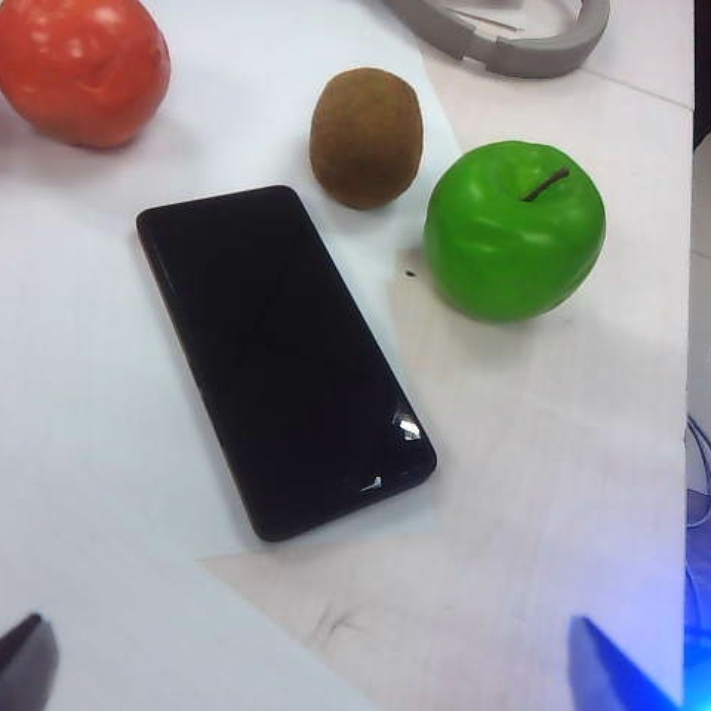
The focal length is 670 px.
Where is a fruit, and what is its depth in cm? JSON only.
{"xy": [516, 218], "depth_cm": 28.3}
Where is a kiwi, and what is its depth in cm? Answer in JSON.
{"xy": [368, 119], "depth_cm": 32.0}
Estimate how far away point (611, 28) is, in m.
0.510
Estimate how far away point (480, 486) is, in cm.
28.9
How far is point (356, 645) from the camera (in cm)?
24.6
